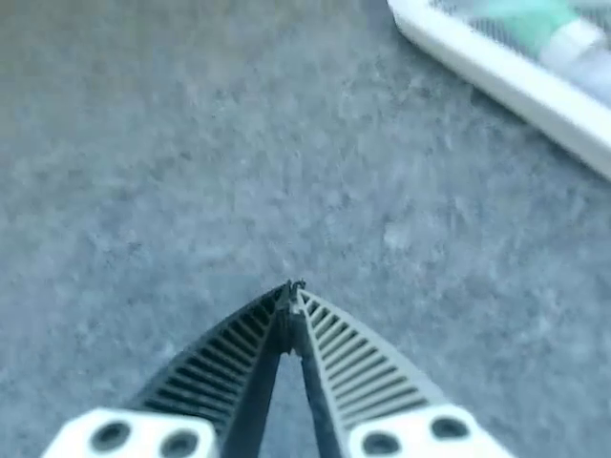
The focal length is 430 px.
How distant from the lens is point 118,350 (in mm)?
172

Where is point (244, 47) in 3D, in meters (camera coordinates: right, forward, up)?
(-0.030, 0.216, 0.091)

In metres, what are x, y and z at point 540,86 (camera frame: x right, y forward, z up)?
(0.079, 0.145, 0.048)

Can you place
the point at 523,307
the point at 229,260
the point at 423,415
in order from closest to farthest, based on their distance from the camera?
the point at 423,415 → the point at 523,307 → the point at 229,260

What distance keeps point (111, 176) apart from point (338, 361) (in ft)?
0.518

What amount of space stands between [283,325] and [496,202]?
0.296 ft

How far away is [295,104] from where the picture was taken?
0.636 ft

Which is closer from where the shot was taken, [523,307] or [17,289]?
[523,307]

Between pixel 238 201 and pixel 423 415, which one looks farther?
pixel 238 201

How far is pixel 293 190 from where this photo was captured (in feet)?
0.582

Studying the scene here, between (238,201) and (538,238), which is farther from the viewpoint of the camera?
(238,201)

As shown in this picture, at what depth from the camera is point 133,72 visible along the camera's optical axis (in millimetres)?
230

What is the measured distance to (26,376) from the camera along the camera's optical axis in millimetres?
179

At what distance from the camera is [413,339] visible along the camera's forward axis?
0.479 feet

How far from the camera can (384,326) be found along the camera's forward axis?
150 millimetres

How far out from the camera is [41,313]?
189 millimetres

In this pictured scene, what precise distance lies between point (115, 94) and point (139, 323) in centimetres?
12.5

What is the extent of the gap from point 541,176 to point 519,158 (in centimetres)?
1.0

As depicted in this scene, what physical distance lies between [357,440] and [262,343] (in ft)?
0.125

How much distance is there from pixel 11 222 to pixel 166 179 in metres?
0.085

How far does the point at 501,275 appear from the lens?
0.479ft

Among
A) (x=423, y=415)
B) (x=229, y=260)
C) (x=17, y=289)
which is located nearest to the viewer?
(x=423, y=415)

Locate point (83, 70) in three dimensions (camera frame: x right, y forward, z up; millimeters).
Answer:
(-124, 242, 89)
